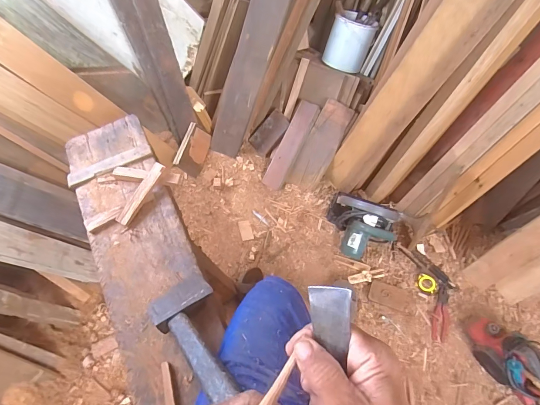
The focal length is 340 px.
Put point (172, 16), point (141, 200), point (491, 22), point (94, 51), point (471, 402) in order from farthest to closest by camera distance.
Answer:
point (172, 16) → point (94, 51) → point (471, 402) → point (491, 22) → point (141, 200)

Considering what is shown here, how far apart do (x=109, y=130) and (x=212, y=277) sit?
1.541 ft

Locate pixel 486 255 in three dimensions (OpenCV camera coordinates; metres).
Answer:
(0.767, 0.187, 1.207)

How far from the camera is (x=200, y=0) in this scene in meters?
1.522

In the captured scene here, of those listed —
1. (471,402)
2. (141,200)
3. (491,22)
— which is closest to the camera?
(141,200)

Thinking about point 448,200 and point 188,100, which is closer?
point 448,200

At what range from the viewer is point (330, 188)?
4.629 ft

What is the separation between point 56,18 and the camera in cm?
110.8

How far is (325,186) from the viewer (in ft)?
4.632

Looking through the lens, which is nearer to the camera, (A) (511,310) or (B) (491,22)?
(B) (491,22)

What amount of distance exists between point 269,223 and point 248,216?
0.089m

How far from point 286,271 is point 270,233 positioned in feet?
0.537

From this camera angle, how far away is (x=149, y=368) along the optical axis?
0.596 metres

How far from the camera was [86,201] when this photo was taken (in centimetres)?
75.5

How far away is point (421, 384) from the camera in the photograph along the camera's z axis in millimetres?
1101

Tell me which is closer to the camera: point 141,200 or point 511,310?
point 141,200

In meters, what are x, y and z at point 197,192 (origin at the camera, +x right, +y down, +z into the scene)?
(-0.298, -0.040, 1.394)

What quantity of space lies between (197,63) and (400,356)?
4.719 ft

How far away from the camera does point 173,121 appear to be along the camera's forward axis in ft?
4.525

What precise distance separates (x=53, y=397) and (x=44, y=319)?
214 mm

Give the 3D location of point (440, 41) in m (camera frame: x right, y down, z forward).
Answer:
(0.462, -0.438, 0.926)

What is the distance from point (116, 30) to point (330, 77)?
33.57 inches

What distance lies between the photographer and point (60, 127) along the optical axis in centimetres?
113.2
